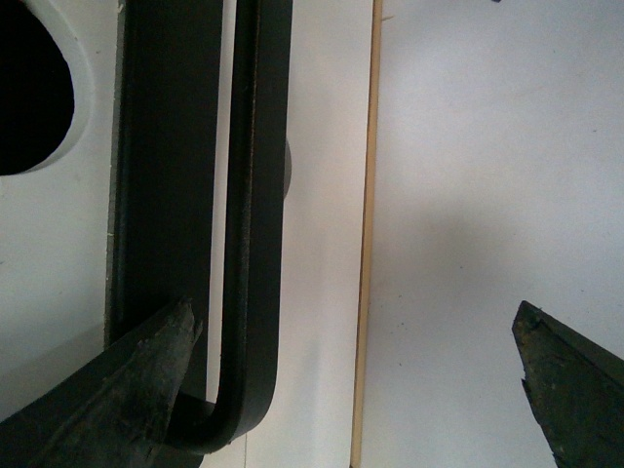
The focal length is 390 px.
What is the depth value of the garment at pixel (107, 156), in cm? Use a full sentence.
I can't spot any garment.
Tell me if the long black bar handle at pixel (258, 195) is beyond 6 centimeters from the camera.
Yes
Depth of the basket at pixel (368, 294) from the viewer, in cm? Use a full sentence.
I don't see any basket in this image.
